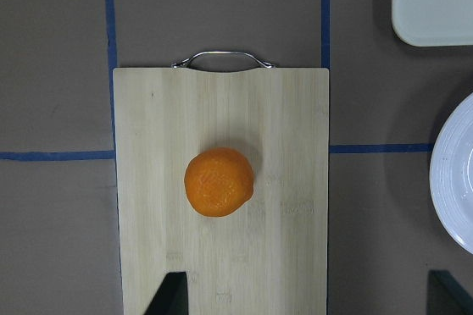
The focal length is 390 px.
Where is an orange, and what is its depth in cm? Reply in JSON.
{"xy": [219, 182], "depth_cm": 38.9}
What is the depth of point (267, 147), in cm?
45.3
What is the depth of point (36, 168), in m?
0.46
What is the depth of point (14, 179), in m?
0.46
